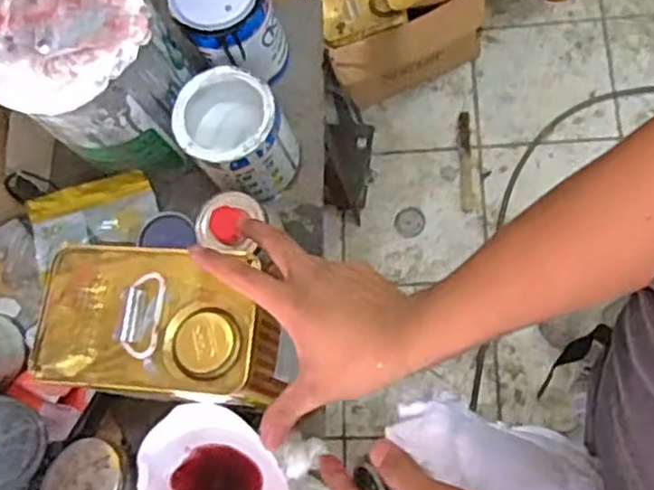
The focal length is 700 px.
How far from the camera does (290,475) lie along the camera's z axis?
631mm

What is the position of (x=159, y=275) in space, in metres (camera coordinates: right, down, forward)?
(-0.125, 0.022, 0.537)

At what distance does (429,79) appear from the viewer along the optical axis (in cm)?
163.7

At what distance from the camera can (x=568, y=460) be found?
49.8 cm

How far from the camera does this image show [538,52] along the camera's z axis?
161.7 cm

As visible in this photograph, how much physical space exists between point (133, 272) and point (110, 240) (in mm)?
299

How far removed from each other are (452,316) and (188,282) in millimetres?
206

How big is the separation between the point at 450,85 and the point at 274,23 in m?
0.927

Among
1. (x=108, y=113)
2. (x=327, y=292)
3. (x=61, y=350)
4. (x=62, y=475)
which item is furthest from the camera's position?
(x=108, y=113)

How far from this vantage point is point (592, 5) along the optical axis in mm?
1633

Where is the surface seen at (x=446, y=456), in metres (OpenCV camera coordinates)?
(0.075, 0.131, 0.439)

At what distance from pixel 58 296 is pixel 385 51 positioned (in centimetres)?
103.5

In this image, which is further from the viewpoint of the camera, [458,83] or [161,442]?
[458,83]

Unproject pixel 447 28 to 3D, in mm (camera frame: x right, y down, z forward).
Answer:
(254, -457, 1455)

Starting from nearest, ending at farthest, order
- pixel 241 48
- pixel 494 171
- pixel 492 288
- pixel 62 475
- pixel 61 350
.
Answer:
pixel 492 288 < pixel 61 350 < pixel 62 475 < pixel 241 48 < pixel 494 171

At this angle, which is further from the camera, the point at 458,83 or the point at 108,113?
the point at 458,83

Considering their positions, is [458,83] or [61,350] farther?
[458,83]

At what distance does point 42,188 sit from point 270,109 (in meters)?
0.308

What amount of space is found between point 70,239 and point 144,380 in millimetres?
370

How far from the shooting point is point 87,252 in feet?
1.806

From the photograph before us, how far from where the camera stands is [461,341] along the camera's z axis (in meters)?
0.429

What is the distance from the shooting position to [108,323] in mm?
533

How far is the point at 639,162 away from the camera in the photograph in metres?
0.366
